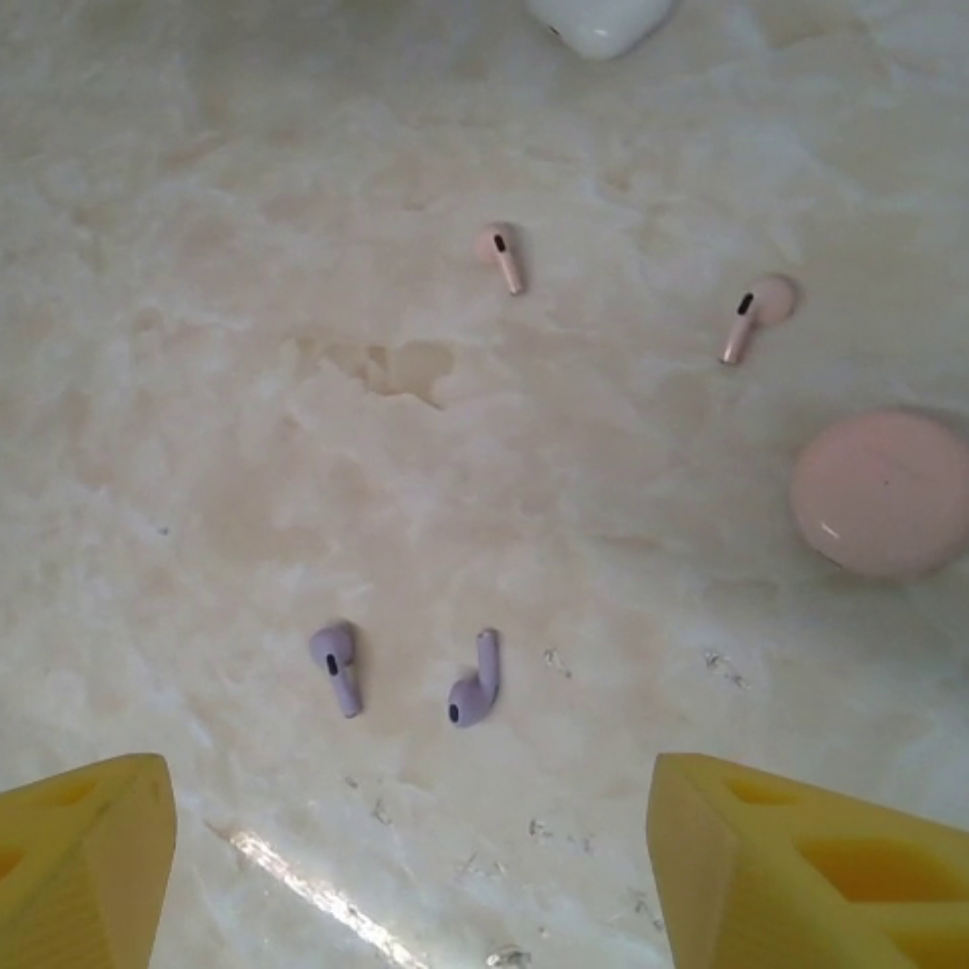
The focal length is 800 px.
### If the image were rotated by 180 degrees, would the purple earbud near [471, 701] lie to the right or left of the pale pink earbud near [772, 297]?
right

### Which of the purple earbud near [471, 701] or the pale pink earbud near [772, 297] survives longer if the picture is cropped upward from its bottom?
the pale pink earbud

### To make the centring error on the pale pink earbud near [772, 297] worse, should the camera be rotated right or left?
left

